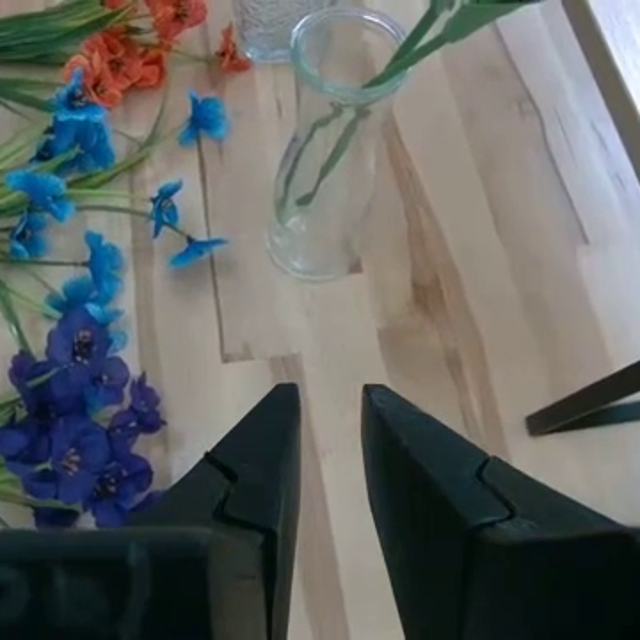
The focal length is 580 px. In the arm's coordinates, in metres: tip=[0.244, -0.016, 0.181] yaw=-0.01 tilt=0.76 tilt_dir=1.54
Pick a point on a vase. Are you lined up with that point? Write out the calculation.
Vase: at (345, 38)
Spot straight below the gripper: (301, 502)
Error right in the picture ≈ 0.012 m
Error up in the picture ≈ 0.163 m
Picture right, in the arm's axes = (cos(yaw), sin(yaw)) = (cos(-0.01), sin(-0.01)) = (1.000, -0.010)
Picture up, in the arm's axes = (-sin(yaw), cos(yaw)) = (0.010, 1.000)
Move = error right × picture right + error up × picture up = 0.012 × (1.000, -0.010) + 0.163 × (0.010, 1.000) = (0.014, 0.163) m
Goal = tip + move = (0.244, -0.016) + (0.014, 0.163) = (0.258, 0.147) m
Distance to move = √(0.014² + 0.163²) = 0.164 m
Lined up (within 0.02 m)? 0.164 ≥ 0.02, so no
